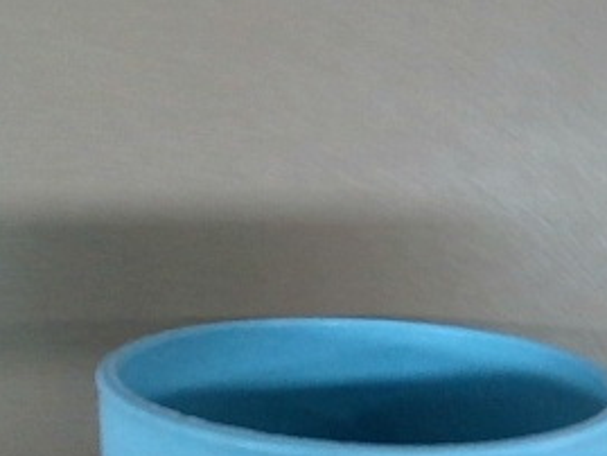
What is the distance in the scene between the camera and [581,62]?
17.1 cm

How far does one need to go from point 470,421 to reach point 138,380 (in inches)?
2.36

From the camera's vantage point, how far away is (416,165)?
173mm

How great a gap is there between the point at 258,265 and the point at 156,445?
2.88 inches

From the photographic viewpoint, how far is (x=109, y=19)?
179 mm

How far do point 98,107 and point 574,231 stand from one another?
96 mm

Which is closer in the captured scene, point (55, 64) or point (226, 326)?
point (226, 326)

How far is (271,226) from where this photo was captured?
0.176 m

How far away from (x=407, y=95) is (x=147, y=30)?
0.051 meters

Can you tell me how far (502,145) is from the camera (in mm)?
172

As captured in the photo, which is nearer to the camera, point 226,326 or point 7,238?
point 226,326

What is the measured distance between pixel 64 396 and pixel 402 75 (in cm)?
9.2

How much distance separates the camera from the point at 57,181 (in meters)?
0.180

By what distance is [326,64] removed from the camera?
175 mm

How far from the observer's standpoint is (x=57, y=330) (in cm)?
17.9

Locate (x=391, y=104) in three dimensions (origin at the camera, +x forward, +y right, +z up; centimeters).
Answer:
(17.4, 1.7, 2.4)

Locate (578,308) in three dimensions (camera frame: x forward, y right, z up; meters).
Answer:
(0.170, 0.055, -0.016)

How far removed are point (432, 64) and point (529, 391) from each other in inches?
2.62

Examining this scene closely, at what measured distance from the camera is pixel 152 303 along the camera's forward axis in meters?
0.178

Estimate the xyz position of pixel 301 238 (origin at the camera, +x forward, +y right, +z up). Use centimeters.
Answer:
(17.5, 0.0, -0.2)
